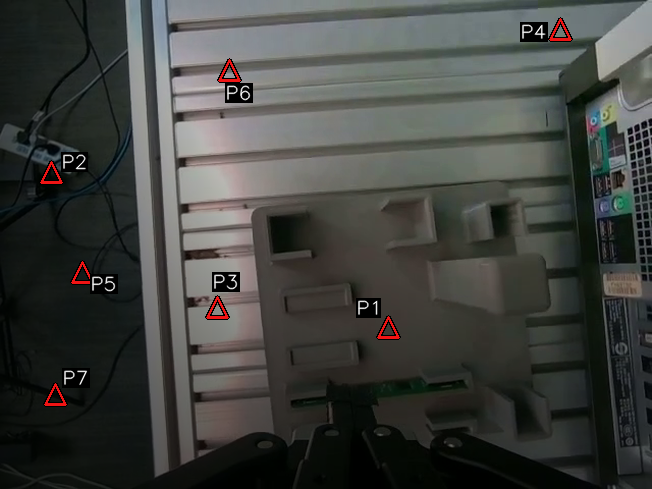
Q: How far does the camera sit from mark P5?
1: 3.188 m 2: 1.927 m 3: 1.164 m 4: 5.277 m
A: 3
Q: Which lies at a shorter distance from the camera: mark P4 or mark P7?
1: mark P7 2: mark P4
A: 2
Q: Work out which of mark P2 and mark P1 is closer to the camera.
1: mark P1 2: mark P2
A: 1
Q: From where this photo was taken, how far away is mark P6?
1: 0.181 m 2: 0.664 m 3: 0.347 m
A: 3
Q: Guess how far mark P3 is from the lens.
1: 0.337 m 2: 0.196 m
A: 1
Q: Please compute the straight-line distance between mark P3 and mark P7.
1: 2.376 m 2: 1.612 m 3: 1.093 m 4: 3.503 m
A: 3
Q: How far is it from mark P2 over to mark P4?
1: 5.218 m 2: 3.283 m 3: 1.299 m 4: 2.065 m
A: 3
